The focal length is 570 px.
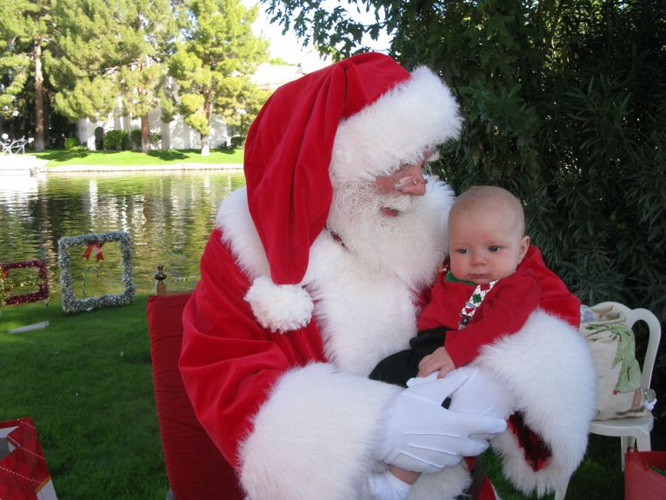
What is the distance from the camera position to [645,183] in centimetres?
274

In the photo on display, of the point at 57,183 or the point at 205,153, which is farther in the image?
the point at 205,153

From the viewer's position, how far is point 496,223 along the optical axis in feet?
5.37

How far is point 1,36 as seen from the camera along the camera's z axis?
106ft

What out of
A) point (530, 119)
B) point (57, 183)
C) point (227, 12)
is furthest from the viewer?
point (227, 12)

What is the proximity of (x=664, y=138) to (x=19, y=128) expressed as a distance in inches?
1746

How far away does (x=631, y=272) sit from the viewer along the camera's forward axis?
3.21 meters

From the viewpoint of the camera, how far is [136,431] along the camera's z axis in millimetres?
3600

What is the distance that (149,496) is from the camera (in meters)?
2.98

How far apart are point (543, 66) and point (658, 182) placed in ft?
3.30

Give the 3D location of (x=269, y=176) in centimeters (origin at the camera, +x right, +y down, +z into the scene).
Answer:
(-17, -19, 153)

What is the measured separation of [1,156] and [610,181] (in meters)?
28.7

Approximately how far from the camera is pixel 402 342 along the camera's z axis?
1.69m

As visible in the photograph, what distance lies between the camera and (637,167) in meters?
2.84

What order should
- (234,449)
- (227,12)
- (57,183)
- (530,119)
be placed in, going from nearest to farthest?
(234,449) → (530,119) → (57,183) → (227,12)

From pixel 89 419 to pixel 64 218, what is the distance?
10.2 m

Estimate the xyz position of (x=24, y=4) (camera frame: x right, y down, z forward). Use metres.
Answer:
(-17.14, -13.63, 31.77)

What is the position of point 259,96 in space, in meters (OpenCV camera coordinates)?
(-3.90, -8.11, 30.35)

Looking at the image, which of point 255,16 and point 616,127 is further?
point 255,16

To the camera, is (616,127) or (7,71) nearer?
(616,127)

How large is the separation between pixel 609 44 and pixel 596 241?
1.07 m

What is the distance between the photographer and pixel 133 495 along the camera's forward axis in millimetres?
2975

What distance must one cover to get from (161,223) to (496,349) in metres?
11.3
